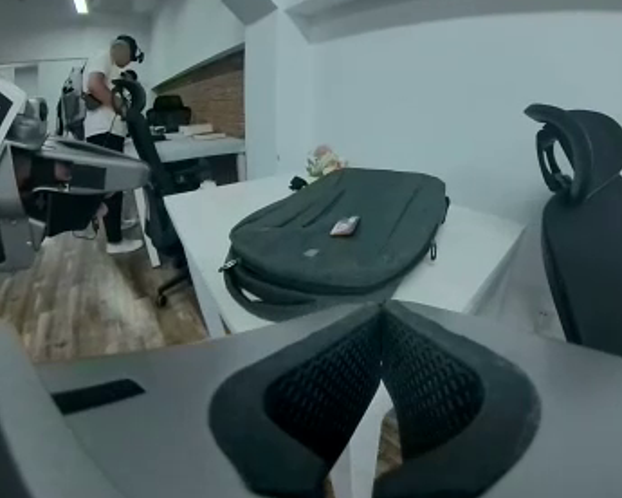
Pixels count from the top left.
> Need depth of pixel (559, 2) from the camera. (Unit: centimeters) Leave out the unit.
31.1
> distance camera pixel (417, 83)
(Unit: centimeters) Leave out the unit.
76.4
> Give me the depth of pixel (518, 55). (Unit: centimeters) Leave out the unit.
47.2
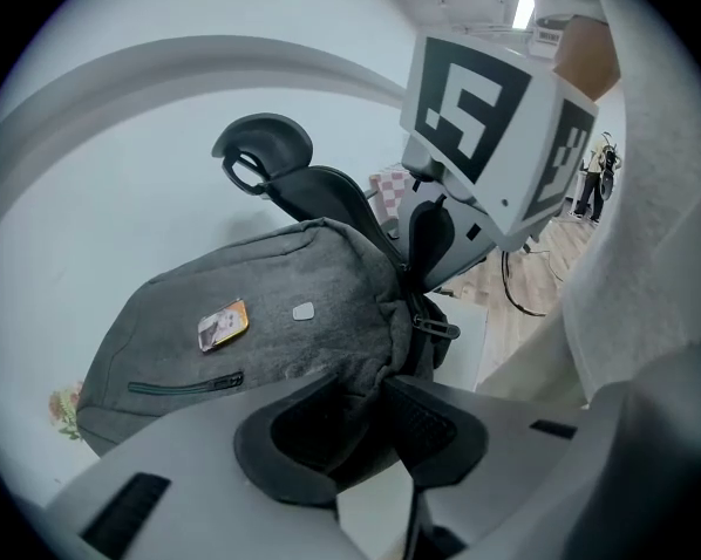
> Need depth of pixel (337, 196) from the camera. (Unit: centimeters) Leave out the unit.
30.3
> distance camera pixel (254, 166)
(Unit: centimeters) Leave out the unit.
36.6
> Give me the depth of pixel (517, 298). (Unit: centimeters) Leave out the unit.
91.9
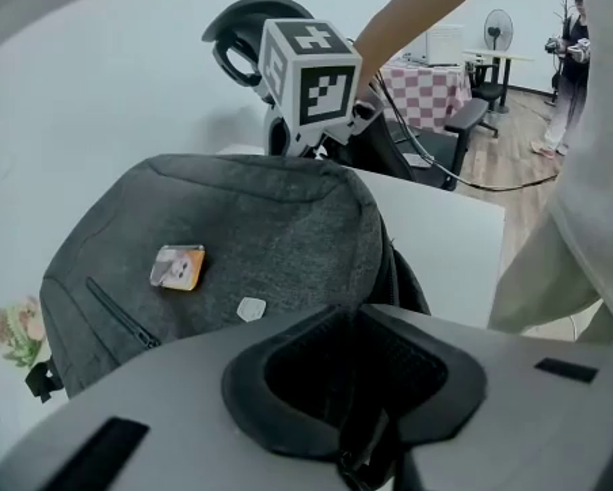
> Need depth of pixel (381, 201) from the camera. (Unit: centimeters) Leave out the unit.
22.4
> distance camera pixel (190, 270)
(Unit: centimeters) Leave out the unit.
18.5
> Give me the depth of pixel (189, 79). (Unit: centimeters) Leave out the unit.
47.8
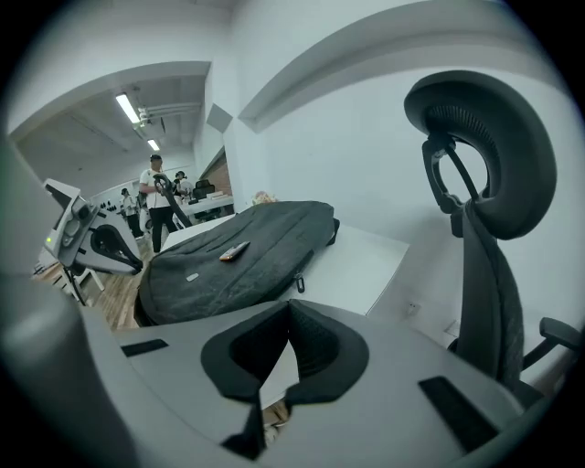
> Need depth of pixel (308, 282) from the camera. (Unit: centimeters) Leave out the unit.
23.0
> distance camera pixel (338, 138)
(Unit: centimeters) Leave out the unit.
52.8
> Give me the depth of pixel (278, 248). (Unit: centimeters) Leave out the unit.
22.7
